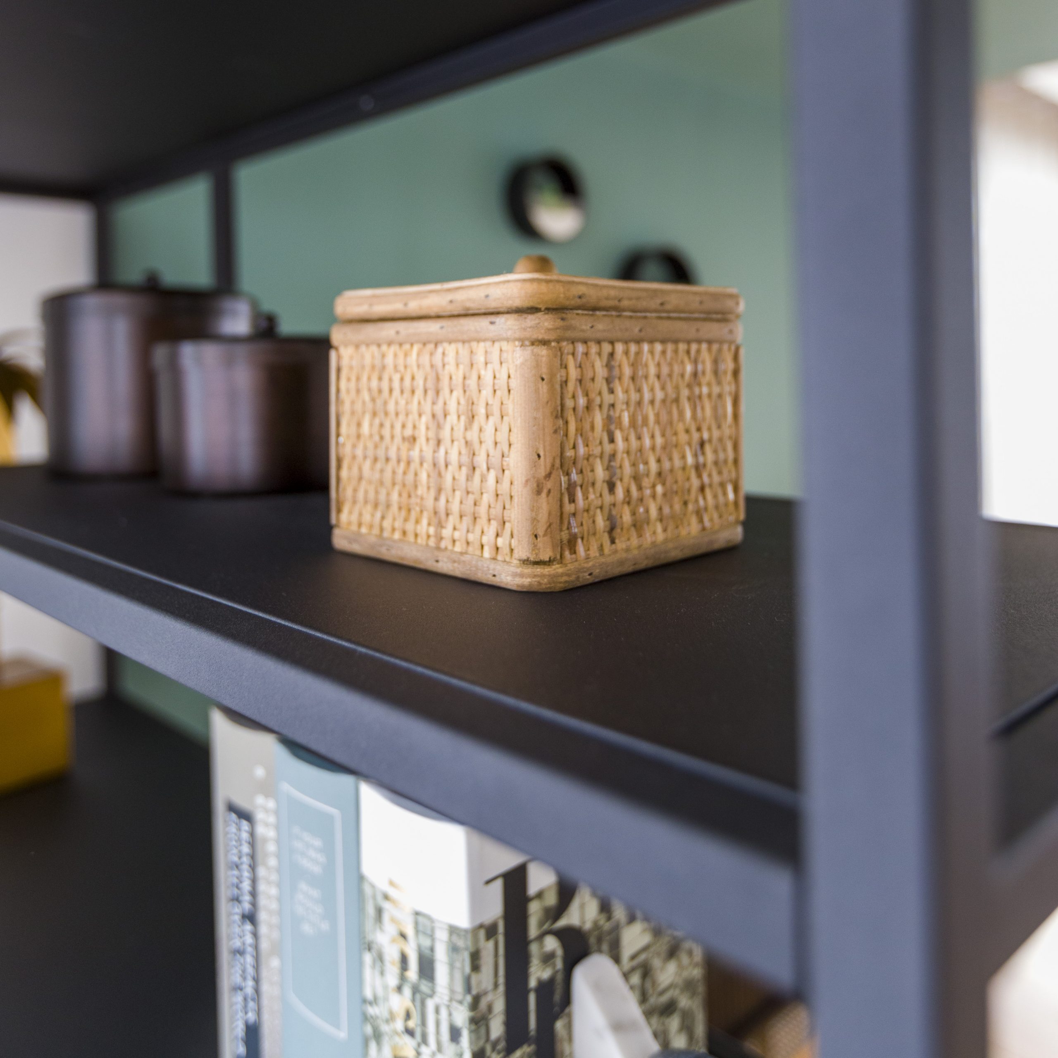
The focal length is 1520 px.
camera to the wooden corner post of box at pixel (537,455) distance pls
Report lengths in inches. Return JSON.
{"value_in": 26.7}
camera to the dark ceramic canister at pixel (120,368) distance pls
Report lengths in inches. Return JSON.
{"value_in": 41.8}
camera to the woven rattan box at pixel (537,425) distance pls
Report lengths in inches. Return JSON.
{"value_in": 26.7}
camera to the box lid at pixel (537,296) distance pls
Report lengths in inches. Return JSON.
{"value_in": 26.5}
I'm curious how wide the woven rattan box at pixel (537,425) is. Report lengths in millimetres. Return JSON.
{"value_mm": 157}
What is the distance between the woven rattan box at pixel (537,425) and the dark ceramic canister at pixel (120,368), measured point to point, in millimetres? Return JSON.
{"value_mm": 485}
